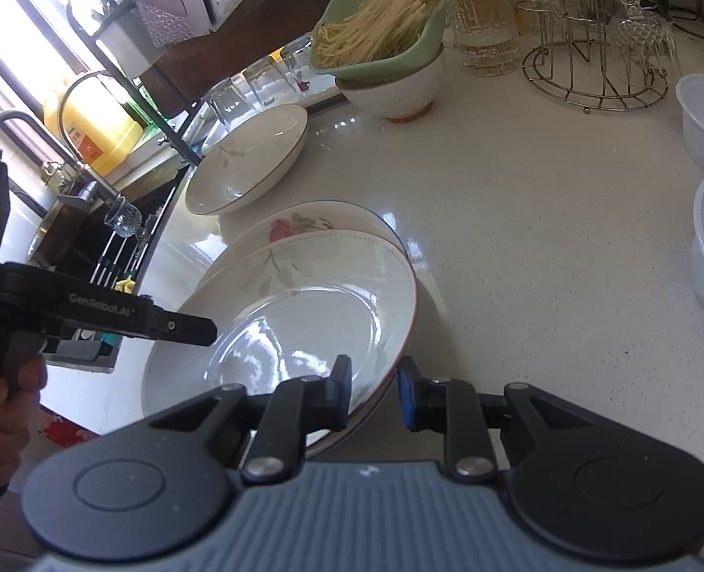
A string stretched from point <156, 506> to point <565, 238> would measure 24.9 centimetres.
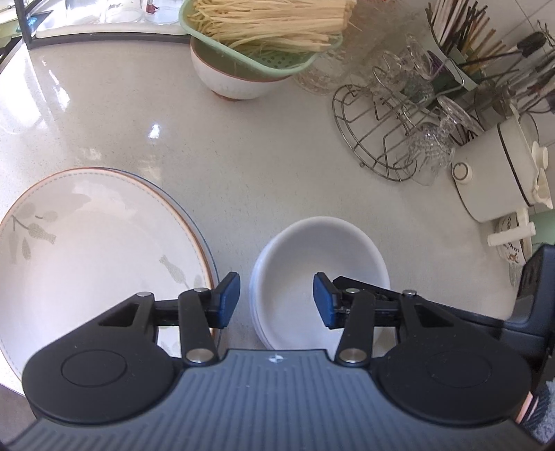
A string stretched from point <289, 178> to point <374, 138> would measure 16.0 centimetres.
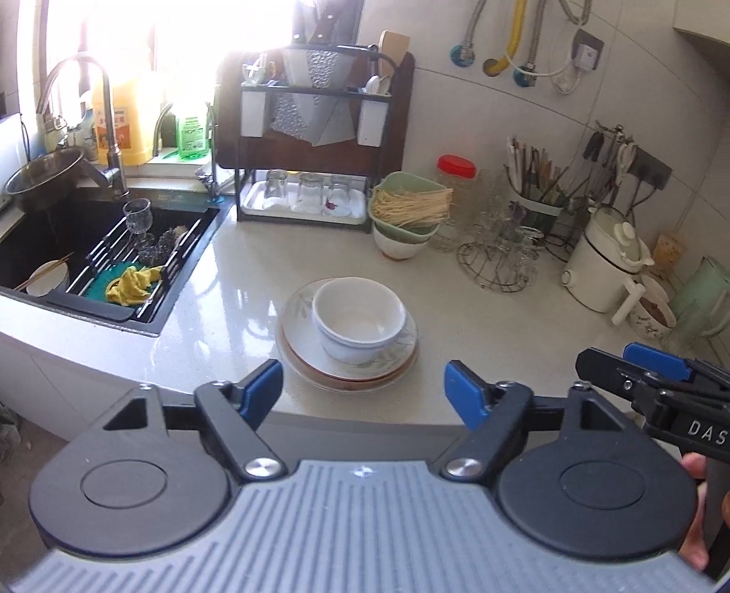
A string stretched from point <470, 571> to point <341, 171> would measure 73.0 centimetres.
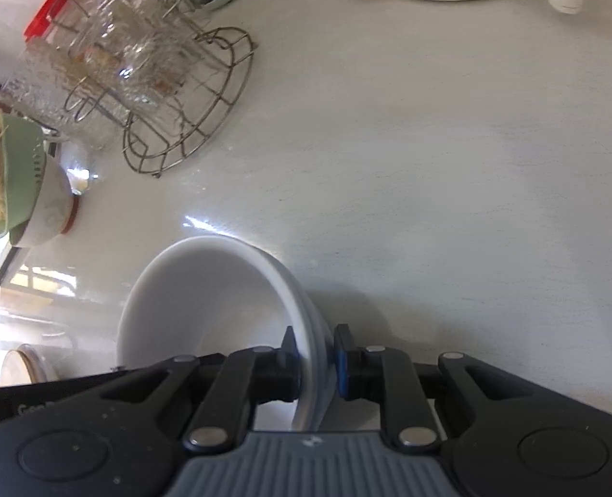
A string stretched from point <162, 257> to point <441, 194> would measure 14.3 centimetres.
